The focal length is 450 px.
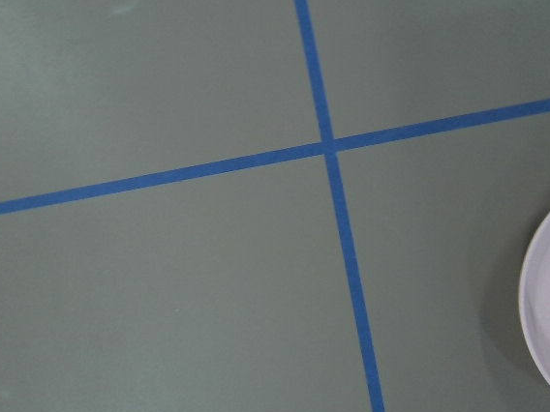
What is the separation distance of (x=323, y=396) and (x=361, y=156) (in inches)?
7.68

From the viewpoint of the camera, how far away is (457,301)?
0.35 metres

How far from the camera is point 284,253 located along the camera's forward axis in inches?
14.24

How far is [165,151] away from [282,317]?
0.17 m

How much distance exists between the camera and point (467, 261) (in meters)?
0.35

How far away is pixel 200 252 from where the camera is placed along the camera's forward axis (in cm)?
36.5

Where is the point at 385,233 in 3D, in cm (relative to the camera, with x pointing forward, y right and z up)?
(35.7, 8.7, -2.2)

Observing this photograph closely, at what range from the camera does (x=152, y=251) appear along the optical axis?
0.37 meters

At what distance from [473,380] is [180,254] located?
9.99 inches

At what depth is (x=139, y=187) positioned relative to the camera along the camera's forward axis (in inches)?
14.46

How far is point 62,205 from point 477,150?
33.7 centimetres

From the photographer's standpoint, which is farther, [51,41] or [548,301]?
[51,41]

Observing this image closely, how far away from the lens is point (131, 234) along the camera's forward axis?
368mm

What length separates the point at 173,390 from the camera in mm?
369

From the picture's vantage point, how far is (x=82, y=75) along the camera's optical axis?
0.37m

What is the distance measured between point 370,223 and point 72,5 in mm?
302

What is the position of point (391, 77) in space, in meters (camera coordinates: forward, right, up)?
(0.354, 0.091, 0.100)

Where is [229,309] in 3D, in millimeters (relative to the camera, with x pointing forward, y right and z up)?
(365, -38, -85)

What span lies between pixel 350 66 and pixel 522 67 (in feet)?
0.43
